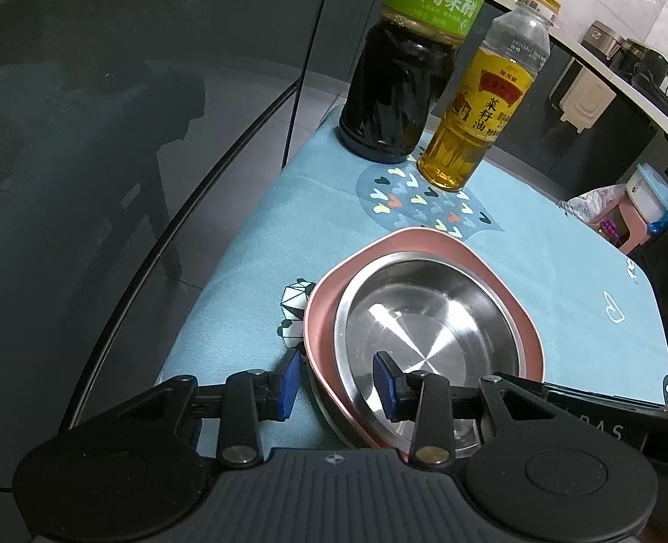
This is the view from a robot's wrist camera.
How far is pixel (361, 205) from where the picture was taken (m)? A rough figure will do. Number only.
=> 0.25
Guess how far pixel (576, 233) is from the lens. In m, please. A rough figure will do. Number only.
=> 0.34
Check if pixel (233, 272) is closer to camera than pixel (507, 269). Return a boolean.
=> True
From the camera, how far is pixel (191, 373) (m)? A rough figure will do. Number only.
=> 0.16
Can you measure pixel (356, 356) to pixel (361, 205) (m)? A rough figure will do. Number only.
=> 0.13
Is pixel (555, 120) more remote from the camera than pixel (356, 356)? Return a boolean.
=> True
